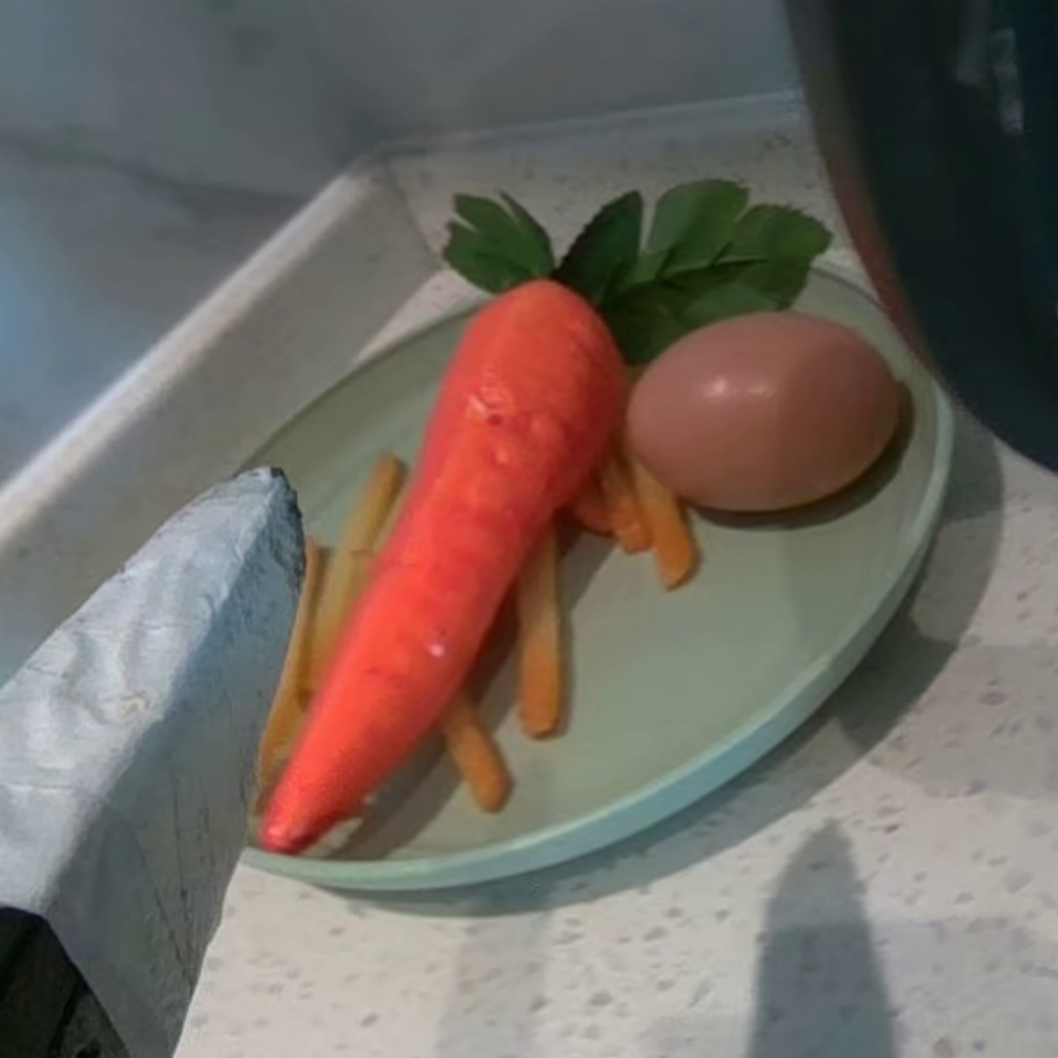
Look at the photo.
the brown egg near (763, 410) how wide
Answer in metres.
Roughly 0.05 metres
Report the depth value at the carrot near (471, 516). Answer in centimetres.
Roughly 26 centimetres
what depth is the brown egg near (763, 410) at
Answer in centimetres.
Roughly 27 centimetres
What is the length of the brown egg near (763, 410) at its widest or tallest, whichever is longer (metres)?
Roughly 0.06 metres
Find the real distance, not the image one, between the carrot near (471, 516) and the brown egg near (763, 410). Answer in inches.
Roughly 3 inches
